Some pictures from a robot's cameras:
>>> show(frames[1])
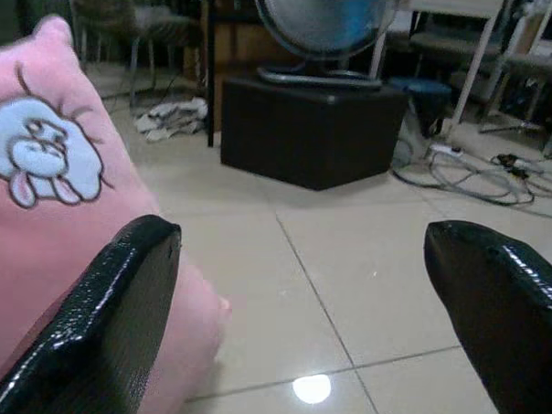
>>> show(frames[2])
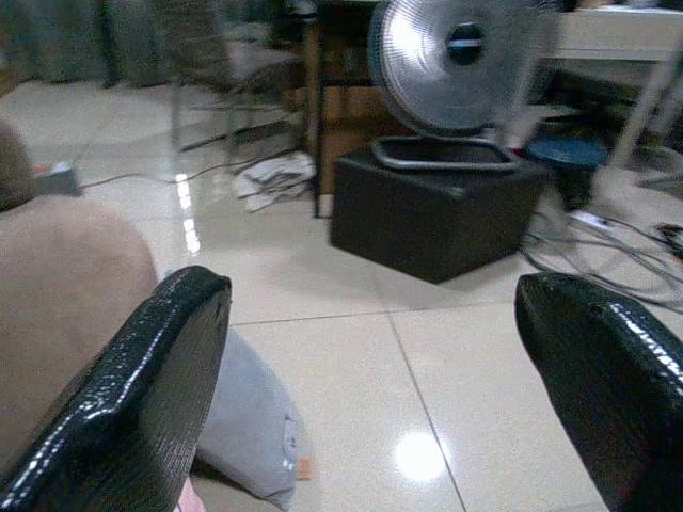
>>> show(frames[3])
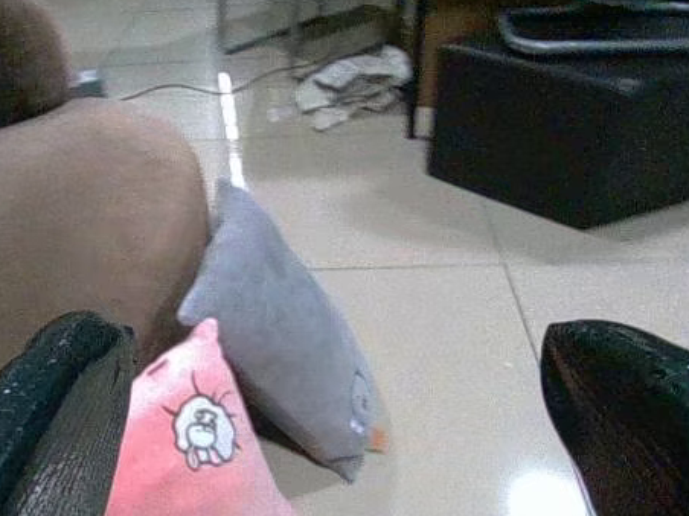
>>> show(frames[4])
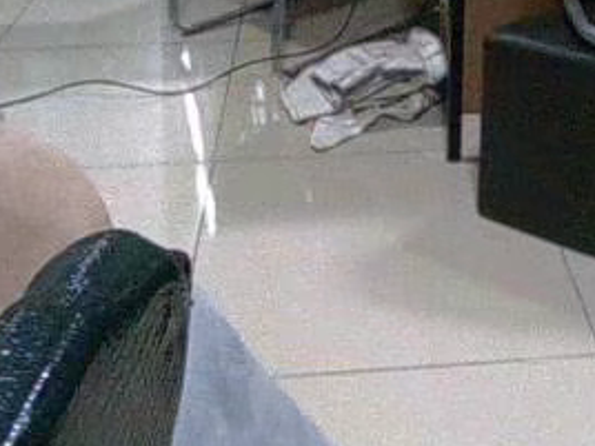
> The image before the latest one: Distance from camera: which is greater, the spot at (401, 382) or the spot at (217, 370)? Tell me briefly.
That's the spot at (401, 382).
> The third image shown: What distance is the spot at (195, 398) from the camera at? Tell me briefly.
Its depth is about 57.6 centimeters.
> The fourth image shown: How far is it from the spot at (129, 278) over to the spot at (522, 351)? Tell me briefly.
103.5 centimeters
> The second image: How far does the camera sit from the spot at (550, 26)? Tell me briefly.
The spot at (550, 26) sits about 103.2 centimeters away.
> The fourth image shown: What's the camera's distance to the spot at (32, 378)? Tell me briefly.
I'd say 7.0 centimeters.
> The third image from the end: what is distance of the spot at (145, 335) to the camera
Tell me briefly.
Maybe 6.7 centimeters.
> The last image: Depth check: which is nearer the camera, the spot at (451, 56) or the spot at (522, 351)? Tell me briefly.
The spot at (522, 351) sits closer.
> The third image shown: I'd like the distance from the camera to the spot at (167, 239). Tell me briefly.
It's about 69.9 centimeters away.
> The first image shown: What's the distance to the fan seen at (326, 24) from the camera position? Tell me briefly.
108.0 centimeters from the camera.
